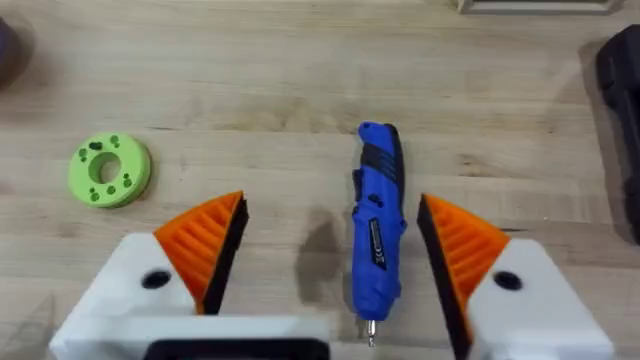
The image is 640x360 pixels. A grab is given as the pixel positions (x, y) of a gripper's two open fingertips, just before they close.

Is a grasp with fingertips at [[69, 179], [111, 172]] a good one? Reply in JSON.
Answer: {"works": true}

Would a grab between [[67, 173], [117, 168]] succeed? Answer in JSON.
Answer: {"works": true}

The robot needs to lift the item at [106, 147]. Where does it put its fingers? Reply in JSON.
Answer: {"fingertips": [[114, 170], [136, 131]]}

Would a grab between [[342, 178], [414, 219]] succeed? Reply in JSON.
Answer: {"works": true}

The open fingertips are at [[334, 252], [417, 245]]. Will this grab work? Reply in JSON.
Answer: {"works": true}

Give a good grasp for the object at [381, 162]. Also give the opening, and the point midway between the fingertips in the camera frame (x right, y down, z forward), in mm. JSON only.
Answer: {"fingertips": [[343, 216], [415, 218]], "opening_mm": 77, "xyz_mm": [59, 45, 392]}

